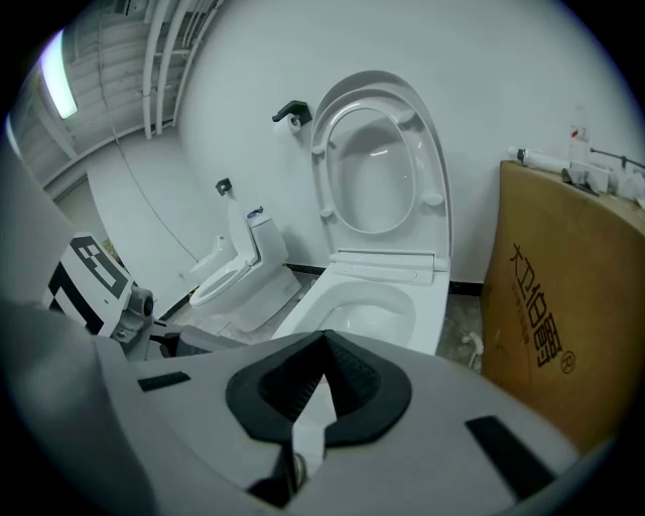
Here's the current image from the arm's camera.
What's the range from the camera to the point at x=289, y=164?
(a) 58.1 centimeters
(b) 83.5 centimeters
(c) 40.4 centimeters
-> b
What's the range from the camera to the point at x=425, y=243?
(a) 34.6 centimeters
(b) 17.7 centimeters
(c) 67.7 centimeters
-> a
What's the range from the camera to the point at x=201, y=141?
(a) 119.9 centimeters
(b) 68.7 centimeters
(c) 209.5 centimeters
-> a
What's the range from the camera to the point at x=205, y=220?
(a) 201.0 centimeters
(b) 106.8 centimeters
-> a
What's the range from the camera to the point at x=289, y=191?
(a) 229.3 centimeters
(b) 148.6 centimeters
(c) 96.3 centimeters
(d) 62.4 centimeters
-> c
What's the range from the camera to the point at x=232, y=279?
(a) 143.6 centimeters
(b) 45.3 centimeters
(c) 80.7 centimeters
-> c
